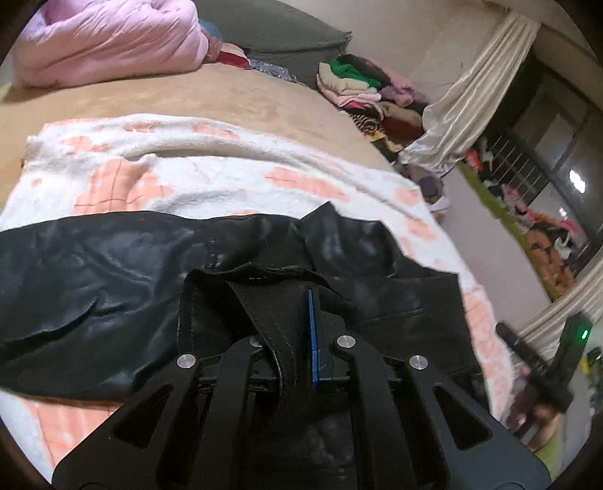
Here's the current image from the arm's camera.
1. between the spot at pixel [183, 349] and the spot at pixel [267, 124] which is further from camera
The spot at pixel [267, 124]
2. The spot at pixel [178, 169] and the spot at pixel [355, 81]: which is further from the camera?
The spot at pixel [355, 81]
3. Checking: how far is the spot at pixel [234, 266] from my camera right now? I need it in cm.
20.2 cm
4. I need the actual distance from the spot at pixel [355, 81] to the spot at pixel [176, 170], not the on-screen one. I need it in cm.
147.0 cm
